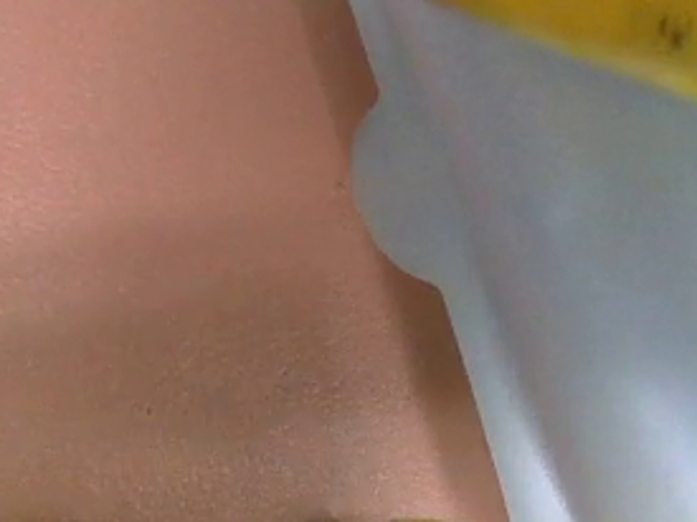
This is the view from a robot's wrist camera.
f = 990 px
In this image, the depth of the surface at (143, 84) is roughly 10.9 cm.
The surface at (536, 449) and the surface at (381, 211) sit about 3.1 cm from each other.
Relative to the camera, the surface at (105, 432) sits at a depth of 9.9 cm.
The z-distance from the camera to the surface at (155, 216) is 10.6 cm.
The estimated depth of the surface at (536, 449) from the camera is 10.9 cm.
